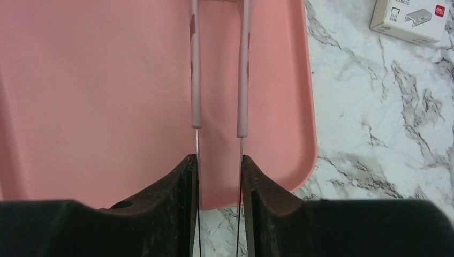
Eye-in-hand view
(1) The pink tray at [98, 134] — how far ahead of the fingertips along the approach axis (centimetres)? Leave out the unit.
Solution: 2.3
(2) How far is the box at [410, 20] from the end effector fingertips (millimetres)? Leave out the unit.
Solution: 187
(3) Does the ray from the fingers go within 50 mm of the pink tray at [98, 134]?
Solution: nope
